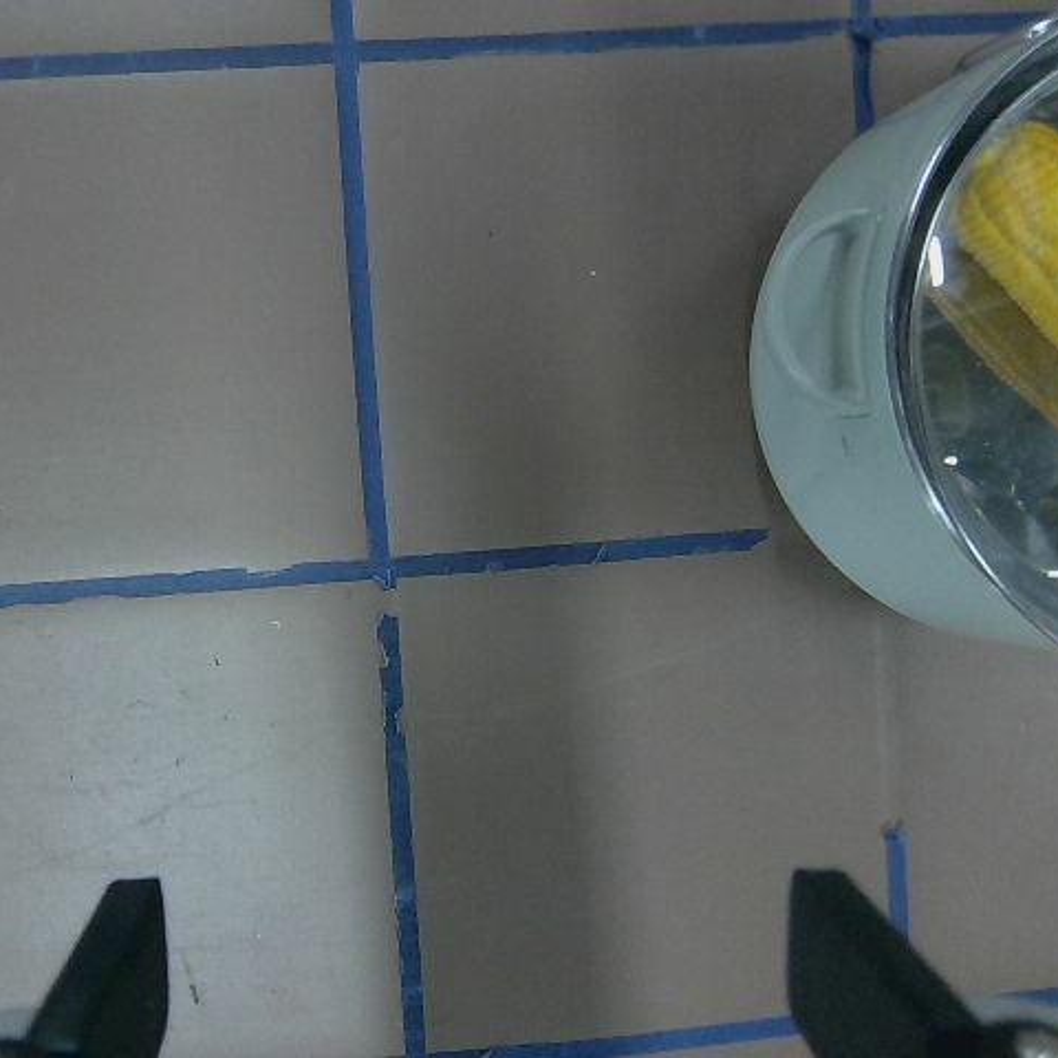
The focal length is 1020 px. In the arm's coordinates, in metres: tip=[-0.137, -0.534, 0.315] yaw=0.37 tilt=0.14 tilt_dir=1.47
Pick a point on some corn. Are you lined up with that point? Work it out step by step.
Corn: pixel (1023, 203)
Where the gripper would land: (380, 661)
Error right in the image ≈ 0.246 m
Error up in the image ≈ 0.181 m
Image right, in the arm's axes = (cos(yaw), sin(yaw)) = (cos(0.37), sin(0.37)) = (0.932, 0.362)
Image up, in the arm's axes = (-sin(yaw), cos(yaw)) = (-0.362, 0.932)
Move = error right × image right + error up × image up = 0.246 × (0.932, 0.362) + 0.181 × (-0.362, 0.932) = (0.164, 0.258) m
Goal = tip + move = (-0.137, -0.534) + (0.164, 0.258) = (0.027, -0.276) m
Distance to move = √(0.164² + 0.258²) = 0.306 m
Lined up (within 0.02 m)? 0.306 ≥ 0.02, so no
